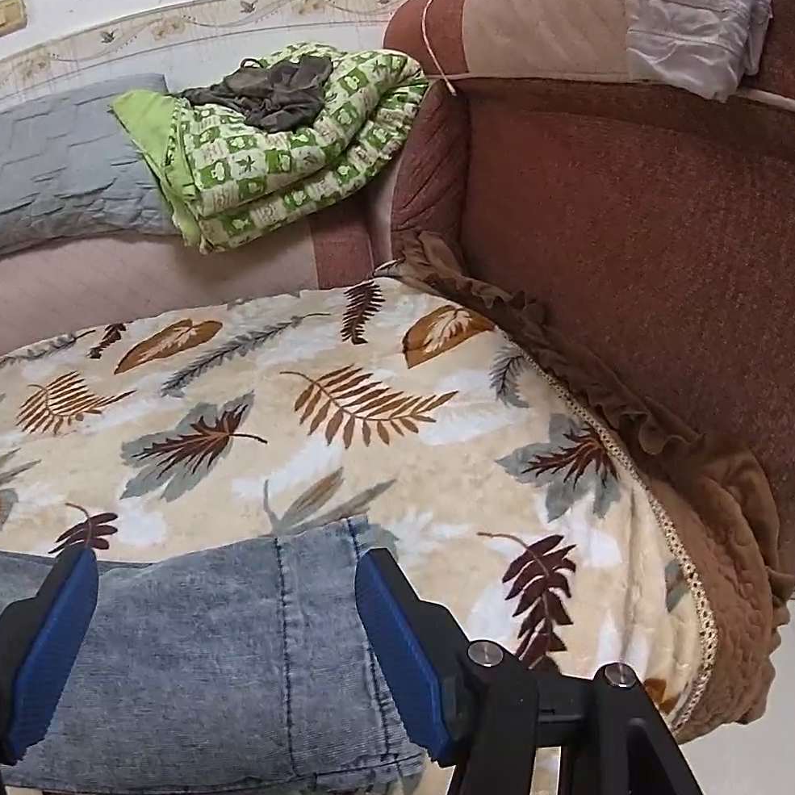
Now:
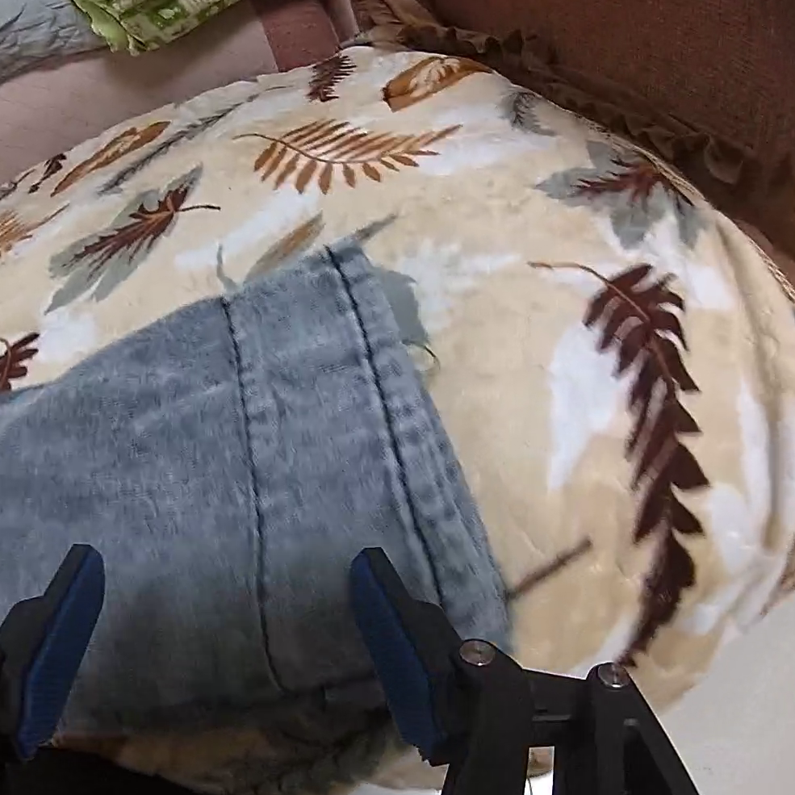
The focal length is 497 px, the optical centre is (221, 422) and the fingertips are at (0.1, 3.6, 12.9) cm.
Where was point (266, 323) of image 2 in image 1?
[302, 565]
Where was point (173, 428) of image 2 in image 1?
[237, 622]
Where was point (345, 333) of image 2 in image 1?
[351, 580]
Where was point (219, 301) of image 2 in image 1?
[274, 542]
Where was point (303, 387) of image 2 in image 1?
[322, 610]
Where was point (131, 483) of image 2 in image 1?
[205, 651]
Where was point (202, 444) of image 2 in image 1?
[254, 635]
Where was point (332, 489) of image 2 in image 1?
[333, 673]
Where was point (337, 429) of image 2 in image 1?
[339, 639]
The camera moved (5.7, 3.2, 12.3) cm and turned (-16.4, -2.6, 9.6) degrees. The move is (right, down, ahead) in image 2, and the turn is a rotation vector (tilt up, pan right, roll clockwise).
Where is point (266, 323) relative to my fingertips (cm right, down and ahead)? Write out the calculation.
Same point in image 1: (302, 565)
Lens distortion: too large to triangulate
Depth by eye ≈ 20.6 cm
Right of the camera = (x − centre x) × depth / focal length = (266 − 221) × 20.6 / 497 = 1.9 cm
Down from the camera = (y − centre y) × depth / focal length = (323 − 422) × 20.6 / 497 = -4.1 cm
Offset = (right, down, depth) − fingertips = (1.9, -4.1, 20.6) − (0.1, 3.6, 12.9) = (1.8, -7.7, 7.7) cm
If I closed now, would that point be between the fingertips? no
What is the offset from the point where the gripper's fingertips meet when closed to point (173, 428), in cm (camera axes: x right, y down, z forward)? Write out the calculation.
Same point in image 1: (237, 622)
Lens distortion: small
Corrected for the turn = (237, 622) rotated by (16.4, 2.6, -9.6) degrees = (277, 464)
Shift in x = 277 − 173 = 104 px
Pixels from centre = 277 − 221 = 56 px
Depth = (focal length × move right − pixels from centre × move ahead) / shift = (497 × 5.7 − 56 × 12.3) / 104 = (2832.9 − 688.8) / 104 = 2144.1 / 104 = 20.6 cm
Right of the camera = (x − centre x) × depth / focal length = (173 − 221) × 20.6 / 497 = -2.0 cm
Down from the camera = (y − centre y) × depth / focal length = (428 − 422) × 20.6 / 497 = 0.2 cm
Offset = (right, down, depth) − fingertips = (-2.0, 0.2, 20.6) − (0.1, 3.6, 12.9) = (-2.1, -3.4, 7.7) cm
If I closed now, would that point be between the fingertips? no
